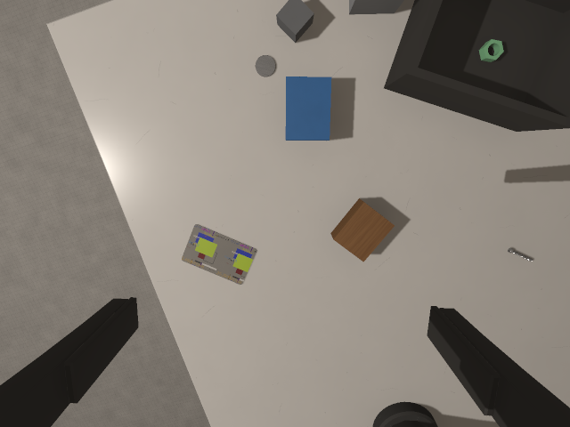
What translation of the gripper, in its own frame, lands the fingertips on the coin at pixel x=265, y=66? 24 millimeters to the left, then 147 millimeters up, then 296 millimeters forward.
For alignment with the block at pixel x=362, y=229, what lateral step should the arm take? 89 millimeters to the right.
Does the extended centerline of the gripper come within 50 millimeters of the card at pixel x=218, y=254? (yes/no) No.
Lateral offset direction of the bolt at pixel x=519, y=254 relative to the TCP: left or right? Right.
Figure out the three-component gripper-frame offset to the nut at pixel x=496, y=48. 231 millimeters to the right, then 162 millimeters up, then 286 millimeters forward.
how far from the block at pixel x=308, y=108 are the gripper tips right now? 281 millimeters.
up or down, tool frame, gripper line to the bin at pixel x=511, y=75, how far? 135 millimeters up.
